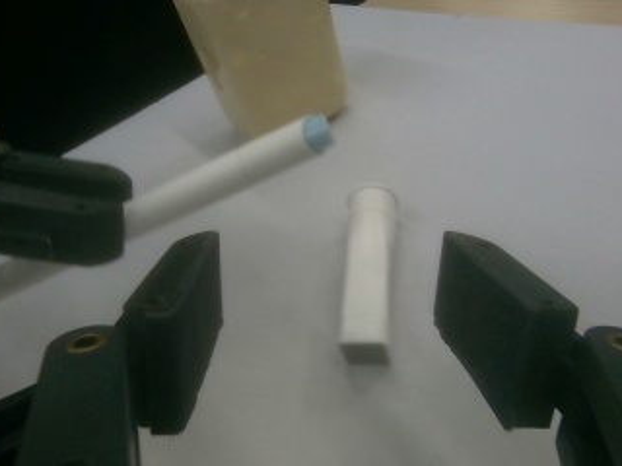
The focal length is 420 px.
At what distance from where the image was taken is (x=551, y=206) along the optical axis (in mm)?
209

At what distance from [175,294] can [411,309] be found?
0.447ft

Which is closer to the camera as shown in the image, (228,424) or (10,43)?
(228,424)

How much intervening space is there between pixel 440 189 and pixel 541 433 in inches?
5.20

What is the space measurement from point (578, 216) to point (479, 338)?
0.150 metres

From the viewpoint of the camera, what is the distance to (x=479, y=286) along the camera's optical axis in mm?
85

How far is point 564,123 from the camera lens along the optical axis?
0.820ft

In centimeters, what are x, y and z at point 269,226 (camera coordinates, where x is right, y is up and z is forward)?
(-2.5, 0.4, 25.3)

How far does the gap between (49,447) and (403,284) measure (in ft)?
0.554

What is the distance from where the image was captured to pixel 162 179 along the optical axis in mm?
327

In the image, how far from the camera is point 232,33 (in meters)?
0.250

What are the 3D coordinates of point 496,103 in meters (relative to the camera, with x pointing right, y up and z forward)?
(0.121, 0.085, 0.281)

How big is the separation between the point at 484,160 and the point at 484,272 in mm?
182

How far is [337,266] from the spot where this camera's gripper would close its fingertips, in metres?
0.105

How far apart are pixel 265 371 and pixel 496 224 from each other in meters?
0.131

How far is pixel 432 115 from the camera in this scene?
29.1 centimetres

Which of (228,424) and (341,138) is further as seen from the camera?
(341,138)

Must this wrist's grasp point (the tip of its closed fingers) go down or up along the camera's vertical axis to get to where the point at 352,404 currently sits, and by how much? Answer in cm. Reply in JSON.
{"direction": "down", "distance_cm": 6.0}

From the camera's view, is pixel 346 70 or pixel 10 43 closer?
pixel 346 70

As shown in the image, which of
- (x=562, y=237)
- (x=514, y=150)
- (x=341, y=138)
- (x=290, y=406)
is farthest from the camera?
(x=341, y=138)

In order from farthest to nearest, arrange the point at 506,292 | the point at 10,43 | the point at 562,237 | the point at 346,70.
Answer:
the point at 10,43 → the point at 346,70 → the point at 562,237 → the point at 506,292

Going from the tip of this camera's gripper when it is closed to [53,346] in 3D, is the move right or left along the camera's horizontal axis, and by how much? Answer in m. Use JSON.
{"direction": "left", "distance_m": 0.044}

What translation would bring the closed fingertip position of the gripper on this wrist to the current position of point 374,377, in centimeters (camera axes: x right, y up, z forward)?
(2.1, -5.1, 5.7)

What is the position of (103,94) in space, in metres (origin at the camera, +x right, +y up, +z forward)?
(-0.254, 0.170, 0.505)

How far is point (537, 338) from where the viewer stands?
0.231 feet

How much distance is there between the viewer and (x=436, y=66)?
0.337m

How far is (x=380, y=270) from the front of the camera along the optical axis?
0.181 metres
